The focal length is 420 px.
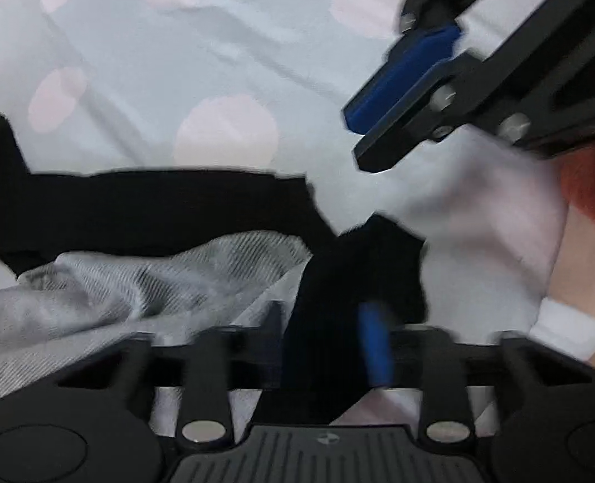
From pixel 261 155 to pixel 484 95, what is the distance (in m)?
0.17

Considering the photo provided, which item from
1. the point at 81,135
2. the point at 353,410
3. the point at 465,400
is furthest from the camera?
the point at 81,135

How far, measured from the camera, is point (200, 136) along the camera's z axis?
259 millimetres

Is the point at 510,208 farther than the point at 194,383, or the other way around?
the point at 510,208

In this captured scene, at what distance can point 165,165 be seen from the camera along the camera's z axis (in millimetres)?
265

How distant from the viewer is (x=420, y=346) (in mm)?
97

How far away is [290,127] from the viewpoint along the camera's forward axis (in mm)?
249

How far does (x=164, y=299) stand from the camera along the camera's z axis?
23.8cm

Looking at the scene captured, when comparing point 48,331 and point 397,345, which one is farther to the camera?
point 48,331

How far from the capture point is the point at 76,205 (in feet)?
0.86

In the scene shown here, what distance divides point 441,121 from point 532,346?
0.228 ft

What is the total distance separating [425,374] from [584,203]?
17.8cm

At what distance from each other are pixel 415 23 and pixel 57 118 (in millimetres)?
300

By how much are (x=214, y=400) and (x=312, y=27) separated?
0.25 meters

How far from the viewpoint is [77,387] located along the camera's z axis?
77mm

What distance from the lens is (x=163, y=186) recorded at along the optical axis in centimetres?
25.6

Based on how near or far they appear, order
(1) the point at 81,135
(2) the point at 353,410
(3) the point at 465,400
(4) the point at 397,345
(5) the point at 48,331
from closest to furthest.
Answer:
1. (3) the point at 465,400
2. (4) the point at 397,345
3. (2) the point at 353,410
4. (5) the point at 48,331
5. (1) the point at 81,135

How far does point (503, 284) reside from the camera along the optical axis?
21.6 cm

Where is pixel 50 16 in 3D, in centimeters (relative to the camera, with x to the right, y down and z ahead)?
(-27.0, -23.2, 34.2)

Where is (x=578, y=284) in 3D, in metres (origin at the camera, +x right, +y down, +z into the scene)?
(0.151, 0.026, 0.190)

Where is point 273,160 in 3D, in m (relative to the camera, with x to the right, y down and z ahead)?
(-0.015, -0.049, 0.251)

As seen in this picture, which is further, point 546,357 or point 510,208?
point 510,208

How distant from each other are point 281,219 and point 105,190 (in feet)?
0.41
